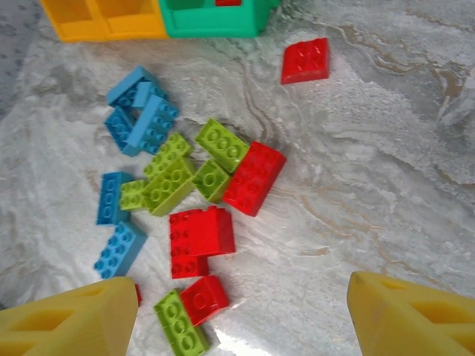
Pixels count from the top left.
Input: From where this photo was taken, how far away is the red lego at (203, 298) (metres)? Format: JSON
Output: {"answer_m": 0.257}
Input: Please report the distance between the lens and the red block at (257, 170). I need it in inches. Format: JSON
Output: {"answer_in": 10.3}
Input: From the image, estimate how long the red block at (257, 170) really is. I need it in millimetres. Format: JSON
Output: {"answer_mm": 61}
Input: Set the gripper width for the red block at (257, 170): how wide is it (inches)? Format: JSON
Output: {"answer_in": 1.4}
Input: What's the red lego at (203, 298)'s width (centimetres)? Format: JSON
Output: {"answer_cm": 3.7}
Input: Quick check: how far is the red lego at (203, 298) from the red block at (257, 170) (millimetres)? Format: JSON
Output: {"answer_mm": 123}
